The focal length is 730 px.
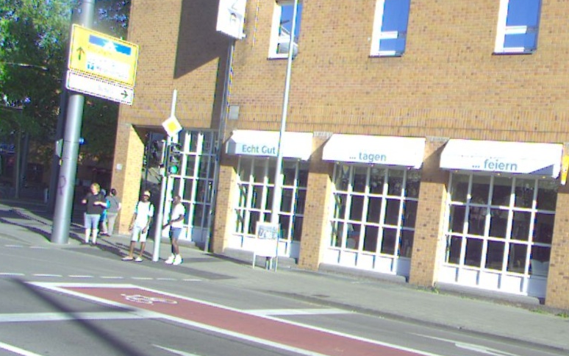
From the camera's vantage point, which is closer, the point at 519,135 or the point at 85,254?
the point at 519,135

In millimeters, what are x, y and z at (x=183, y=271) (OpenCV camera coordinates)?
(-2500, 2273, 18902)

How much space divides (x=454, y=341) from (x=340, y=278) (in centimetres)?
850

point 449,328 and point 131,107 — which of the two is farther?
point 131,107

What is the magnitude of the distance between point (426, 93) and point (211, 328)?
1130 cm

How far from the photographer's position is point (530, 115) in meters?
17.4

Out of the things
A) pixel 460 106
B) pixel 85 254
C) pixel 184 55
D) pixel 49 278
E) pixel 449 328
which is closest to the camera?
pixel 449 328

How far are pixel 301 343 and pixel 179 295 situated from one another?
4.71 meters

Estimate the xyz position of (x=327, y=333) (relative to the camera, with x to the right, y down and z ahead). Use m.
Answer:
(0.65, 2.25, 10.87)

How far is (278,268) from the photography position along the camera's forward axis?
2112 cm

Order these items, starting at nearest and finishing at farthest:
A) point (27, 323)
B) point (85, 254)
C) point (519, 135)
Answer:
point (27, 323), point (519, 135), point (85, 254)

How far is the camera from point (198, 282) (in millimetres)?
16755

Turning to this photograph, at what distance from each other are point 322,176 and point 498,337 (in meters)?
9.80

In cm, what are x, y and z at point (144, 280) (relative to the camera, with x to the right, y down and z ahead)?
(-285, 207, 1565)

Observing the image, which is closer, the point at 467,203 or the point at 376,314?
the point at 376,314

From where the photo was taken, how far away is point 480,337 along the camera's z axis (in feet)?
41.5

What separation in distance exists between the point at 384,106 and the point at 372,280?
469 centimetres

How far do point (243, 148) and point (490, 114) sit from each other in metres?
8.16

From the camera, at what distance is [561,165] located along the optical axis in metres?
16.8

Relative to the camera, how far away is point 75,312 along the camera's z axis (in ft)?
33.7

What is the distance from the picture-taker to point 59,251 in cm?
2105

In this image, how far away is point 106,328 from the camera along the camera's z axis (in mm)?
9149

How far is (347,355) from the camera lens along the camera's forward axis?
9.07 metres
